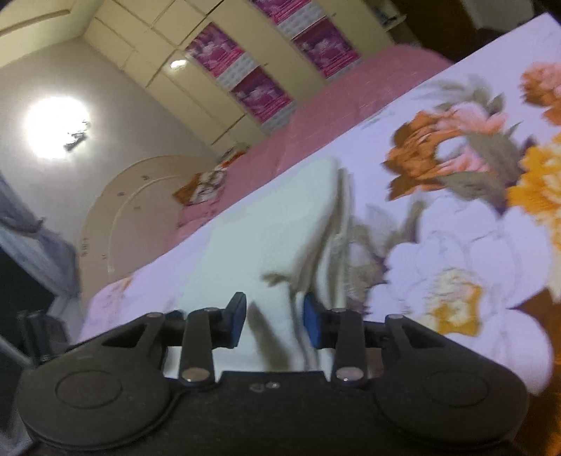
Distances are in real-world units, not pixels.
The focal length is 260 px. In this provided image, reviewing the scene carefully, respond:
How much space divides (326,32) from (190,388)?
2467mm

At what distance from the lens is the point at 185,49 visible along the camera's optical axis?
1840mm

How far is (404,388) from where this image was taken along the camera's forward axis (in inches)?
1.92

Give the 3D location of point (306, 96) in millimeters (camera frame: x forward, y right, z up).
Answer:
(2134, 272, 1302)

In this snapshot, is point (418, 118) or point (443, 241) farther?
point (418, 118)

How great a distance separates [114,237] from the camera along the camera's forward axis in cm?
144.1

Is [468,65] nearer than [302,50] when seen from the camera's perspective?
Yes

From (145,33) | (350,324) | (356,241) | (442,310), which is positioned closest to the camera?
(350,324)

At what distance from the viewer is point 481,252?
11.5 centimetres

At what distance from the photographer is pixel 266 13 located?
1599 millimetres

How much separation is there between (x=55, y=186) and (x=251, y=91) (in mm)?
1826

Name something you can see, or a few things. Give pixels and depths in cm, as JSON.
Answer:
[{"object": "round headboard", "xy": [133, 203], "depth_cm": 163.5}]

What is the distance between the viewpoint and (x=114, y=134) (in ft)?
5.605

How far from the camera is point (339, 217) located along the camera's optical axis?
0.197 metres

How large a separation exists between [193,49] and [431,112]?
246.4 cm

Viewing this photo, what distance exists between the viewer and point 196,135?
2.492 m

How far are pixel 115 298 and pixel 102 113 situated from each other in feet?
6.054

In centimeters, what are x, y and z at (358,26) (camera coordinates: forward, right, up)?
(160.4, 69.7, 182.2)
